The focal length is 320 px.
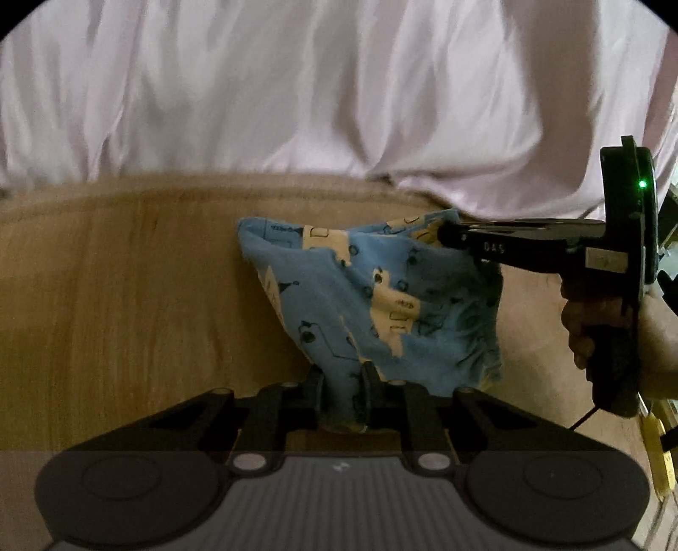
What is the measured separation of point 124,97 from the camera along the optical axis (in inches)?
9.37

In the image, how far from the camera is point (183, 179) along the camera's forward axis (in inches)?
13.32

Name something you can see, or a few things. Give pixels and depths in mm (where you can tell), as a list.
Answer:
- table (106, 296): 215 mm
- small green light (643, 184)
- pants (373, 296)

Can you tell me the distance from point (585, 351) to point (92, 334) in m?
0.386

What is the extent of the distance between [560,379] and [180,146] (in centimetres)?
58.2

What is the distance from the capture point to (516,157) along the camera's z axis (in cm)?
40.2

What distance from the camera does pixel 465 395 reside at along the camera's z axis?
9.0 cm

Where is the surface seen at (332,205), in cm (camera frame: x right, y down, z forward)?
(-1.6, -10.8, 39.9)

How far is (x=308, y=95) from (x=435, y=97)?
0.563ft

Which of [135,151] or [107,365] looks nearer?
[107,365]

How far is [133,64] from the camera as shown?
8.19 inches

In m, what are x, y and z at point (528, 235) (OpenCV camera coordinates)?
(0.120, -0.035, 0.176)

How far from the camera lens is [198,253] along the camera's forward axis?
281 mm

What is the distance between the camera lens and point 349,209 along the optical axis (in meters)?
0.409

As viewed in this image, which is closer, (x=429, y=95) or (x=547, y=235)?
(x=547, y=235)

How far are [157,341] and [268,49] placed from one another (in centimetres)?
32.2

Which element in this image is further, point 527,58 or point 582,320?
point 527,58

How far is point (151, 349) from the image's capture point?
0.204m
